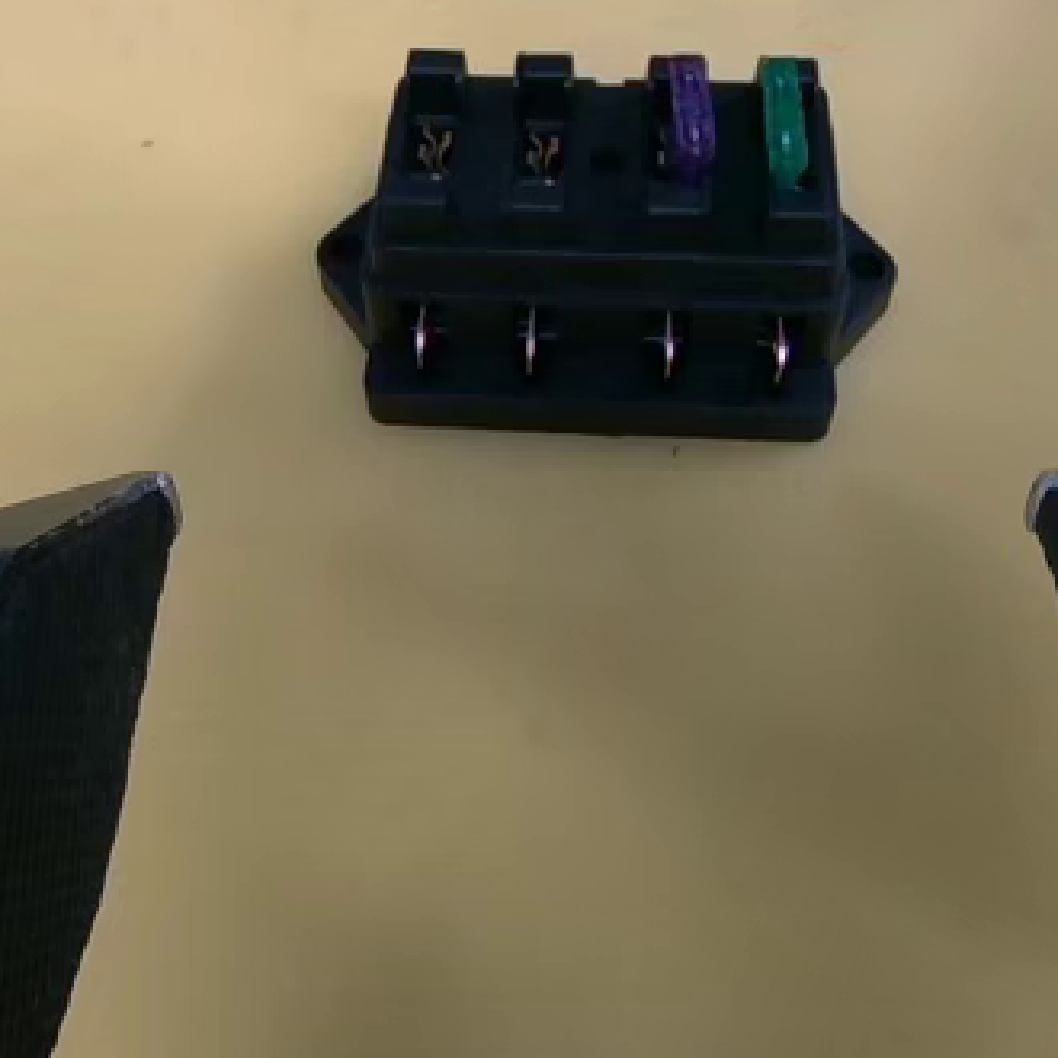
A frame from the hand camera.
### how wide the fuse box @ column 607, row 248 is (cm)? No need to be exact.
Somewhere near 5 centimetres.

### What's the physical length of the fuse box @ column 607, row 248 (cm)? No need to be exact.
I'd put the fuse box @ column 607, row 248 at 8 centimetres.

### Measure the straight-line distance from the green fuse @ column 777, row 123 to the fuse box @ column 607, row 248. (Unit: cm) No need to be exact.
Somewhere around 3 centimetres.

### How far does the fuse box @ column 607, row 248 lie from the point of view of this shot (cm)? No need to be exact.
I'd estimate 16 centimetres.

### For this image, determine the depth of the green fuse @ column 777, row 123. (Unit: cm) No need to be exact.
Approximately 16 centimetres.

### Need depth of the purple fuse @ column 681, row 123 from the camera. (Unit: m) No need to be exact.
It's roughly 0.16 metres from the lens.

